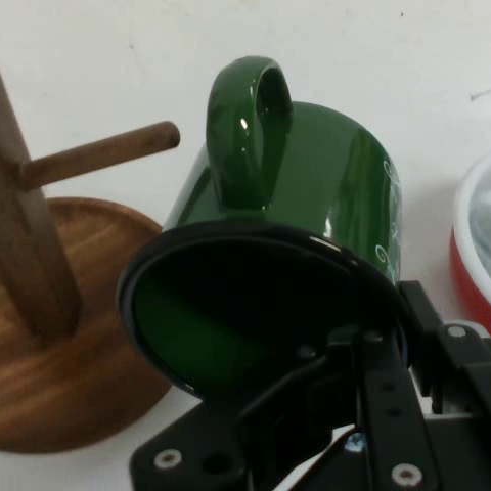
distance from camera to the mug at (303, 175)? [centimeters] approximately 17 centimeters
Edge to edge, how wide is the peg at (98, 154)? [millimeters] approximately 10 millimeters
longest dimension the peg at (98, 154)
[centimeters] approximately 7 centimeters
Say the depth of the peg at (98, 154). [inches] approximately 9 inches
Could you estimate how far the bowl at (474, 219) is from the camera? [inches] approximately 14 inches
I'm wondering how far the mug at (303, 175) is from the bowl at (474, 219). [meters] approximately 0.20 meters
